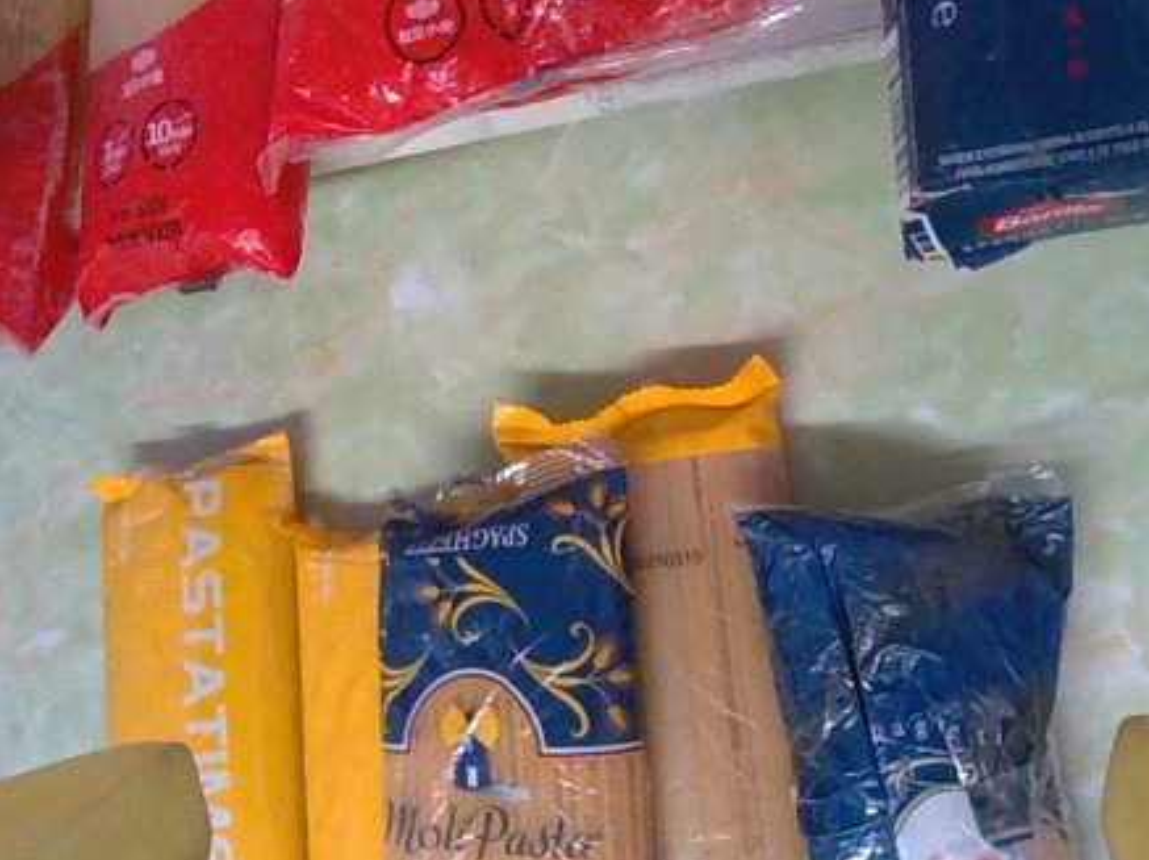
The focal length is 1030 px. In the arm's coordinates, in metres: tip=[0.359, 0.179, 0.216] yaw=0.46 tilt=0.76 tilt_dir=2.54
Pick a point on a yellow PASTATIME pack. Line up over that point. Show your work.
Yellow PASTATIME pack: at (337, 561)
Going straight down, the gripper lands at: (943, 664)
Error right in the picture ≈ -0.187 m
Error up in the picture ≈ 0.030 m
Picture right, in the arm's axes = (cos(yaw), sin(yaw)) = (cos(0.46), sin(0.46)) = (0.896, 0.444)
Picture up, in the arm's axes = (-sin(yaw), cos(yaw)) = (-0.444, 0.896)
Move = error right × picture right + error up × picture up = -0.187 × (0.896, 0.444) + 0.030 × (-0.444, 0.896) = (-0.181, -0.056) m
New position = tip + move = (0.359, 0.179) + (-0.181, -0.056) = (0.178, 0.123) m
Length of the move = √((-0.181)² + (-0.056)²) = 0.189 m
Lined up before the move (within 0.02 m)? 0.189 ≥ 0.02, so no
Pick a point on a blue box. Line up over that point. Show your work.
Blue box: at (1095, 48)
Going straight down, the gripper lands at: (943, 664)
Error right in the picture ≈ 0.047 m
Error up in the picture ≈ 0.108 m
Picture right, in the arm's axes = (cos(yaw), sin(yaw)) = (cos(0.46), sin(0.46)) = (0.896, 0.444)
Picture up, in the arm's axes = (-sin(yaw), cos(yaw)) = (-0.444, 0.896)
Move = error right × picture right + error up × picture up = 0.047 × (0.896, 0.444) + 0.108 × (-0.444, 0.896) = (-0.006, 0.118) m
New position = tip + move = (0.359, 0.179) + (-0.006, 0.118) = (0.353, 0.297) m
Length of the move = √((-0.006)² + 0.118²) = 0.118 m
Lined up before the move (within 0.02 m)? 0.118 ≥ 0.02, so no
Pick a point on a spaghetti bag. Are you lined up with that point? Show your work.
Spaghetti bag: at (201, 632)
Going straight down, the gripper lands at: (943, 664)
Error right in the picture ≈ -0.243 m
Error up in the picture ≈ 0.008 m
Picture right, in the arm's axes = (cos(yaw), sin(yaw)) = (cos(0.46), sin(0.46)) = (0.896, 0.444)
Picture up, in the arm's axes = (-sin(yaw), cos(yaw)) = (-0.444, 0.896)
Move = error right × picture right + error up × picture up = -0.243 × (0.896, 0.444) + 0.008 × (-0.444, 0.896) = (-0.221, -0.101) m
New position = tip + move = (0.359, 0.179) + (-0.221, -0.101) = (0.138, 0.078) m
Length of the move = √((-0.221)² + (-0.101)²) = 0.243 m
Lined up (within 0.02 m)? 0.243 ≥ 0.02, so no
